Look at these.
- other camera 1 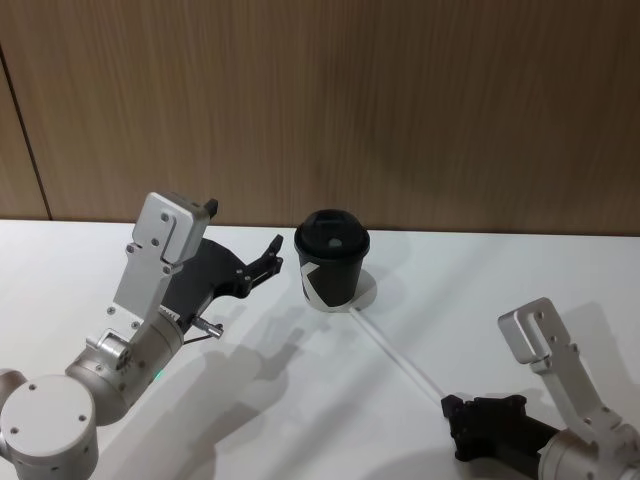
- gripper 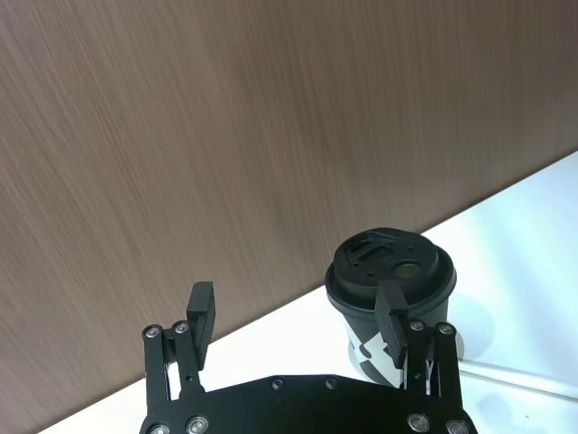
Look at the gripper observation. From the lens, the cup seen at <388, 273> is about 26.3 centimetres away.
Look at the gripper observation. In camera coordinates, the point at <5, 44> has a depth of 26.8 centimetres.
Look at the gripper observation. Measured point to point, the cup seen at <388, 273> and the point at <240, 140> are 18.3 centimetres apart.
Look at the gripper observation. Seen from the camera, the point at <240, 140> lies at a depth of 36.2 centimetres.
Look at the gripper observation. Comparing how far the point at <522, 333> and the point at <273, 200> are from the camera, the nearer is the point at <522, 333>.
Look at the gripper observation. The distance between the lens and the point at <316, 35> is 36.1 centimetres.
